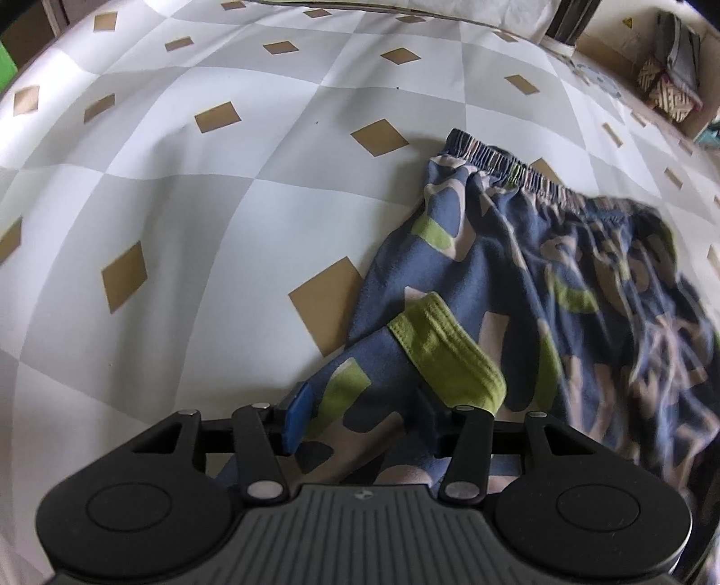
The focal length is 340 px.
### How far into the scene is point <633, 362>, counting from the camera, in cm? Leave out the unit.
16.9

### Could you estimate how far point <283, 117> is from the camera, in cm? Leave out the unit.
29.1

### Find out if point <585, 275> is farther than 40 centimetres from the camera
no

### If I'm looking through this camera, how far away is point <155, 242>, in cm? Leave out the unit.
21.3

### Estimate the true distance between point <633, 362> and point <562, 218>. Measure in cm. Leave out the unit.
14.0

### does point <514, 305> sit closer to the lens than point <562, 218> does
yes

